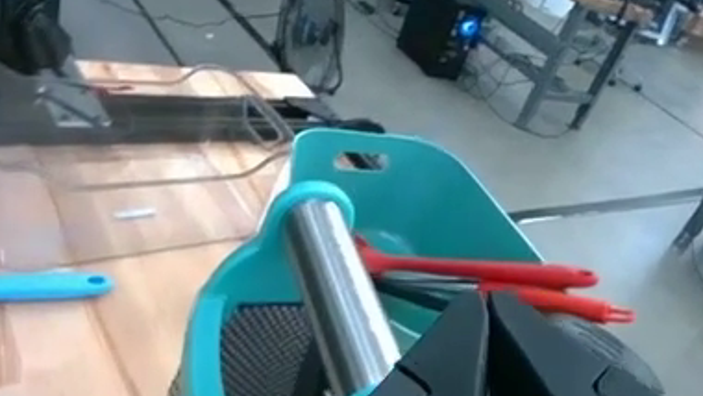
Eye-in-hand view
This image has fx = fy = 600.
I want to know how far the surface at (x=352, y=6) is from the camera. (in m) Somewhere near 4.380 m.
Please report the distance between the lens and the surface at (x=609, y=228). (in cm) I'd say 276.8 cm.
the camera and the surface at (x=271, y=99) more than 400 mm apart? Yes.
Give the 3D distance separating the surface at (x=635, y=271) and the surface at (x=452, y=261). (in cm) They're about 233.9 cm apart.
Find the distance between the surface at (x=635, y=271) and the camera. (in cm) Depth: 252.3 cm.
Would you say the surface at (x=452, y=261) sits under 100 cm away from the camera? Yes.
